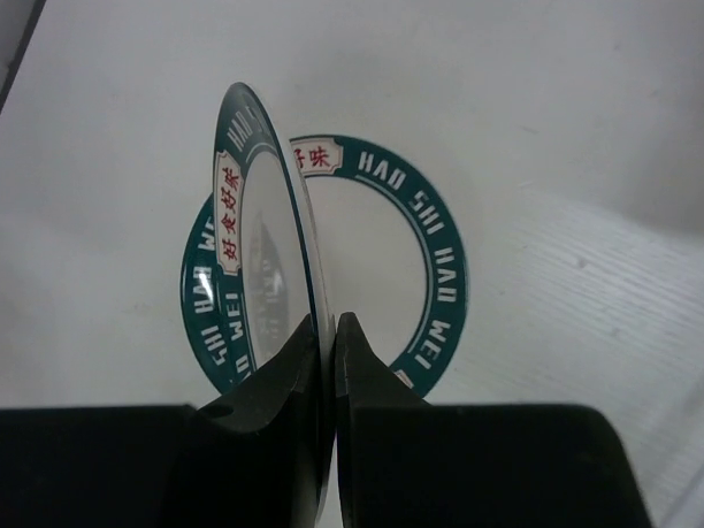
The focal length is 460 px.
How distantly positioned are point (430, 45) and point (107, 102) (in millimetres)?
245

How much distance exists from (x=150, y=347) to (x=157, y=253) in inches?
2.65

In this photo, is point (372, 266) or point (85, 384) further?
point (85, 384)

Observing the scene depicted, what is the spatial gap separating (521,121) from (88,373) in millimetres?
344

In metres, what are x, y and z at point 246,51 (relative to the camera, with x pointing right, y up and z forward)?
(-0.073, 0.148, 0.314)

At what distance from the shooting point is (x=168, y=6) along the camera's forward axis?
334mm

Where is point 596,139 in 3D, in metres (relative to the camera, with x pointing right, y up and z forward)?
(0.136, 0.069, 0.252)

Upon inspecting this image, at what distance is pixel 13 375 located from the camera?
351mm

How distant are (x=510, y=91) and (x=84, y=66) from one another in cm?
32.0

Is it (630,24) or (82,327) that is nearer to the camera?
(630,24)

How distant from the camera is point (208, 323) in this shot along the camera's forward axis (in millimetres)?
288

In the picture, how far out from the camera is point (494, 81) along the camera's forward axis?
0.27 meters

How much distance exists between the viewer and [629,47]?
0.821 feet

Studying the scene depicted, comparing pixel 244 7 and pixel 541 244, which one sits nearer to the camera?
pixel 541 244

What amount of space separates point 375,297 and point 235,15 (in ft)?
0.73

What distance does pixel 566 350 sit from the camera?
0.25 m

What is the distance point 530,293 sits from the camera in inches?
10.10

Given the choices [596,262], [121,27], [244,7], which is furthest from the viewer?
[121,27]

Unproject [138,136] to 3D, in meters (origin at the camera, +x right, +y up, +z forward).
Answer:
(-0.158, 0.095, 0.334)

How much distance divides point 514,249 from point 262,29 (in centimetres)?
22.4

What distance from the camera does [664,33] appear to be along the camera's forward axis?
0.25 metres

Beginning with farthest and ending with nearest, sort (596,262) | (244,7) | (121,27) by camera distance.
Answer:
(121,27) → (244,7) → (596,262)

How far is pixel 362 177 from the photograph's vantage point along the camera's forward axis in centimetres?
28.3
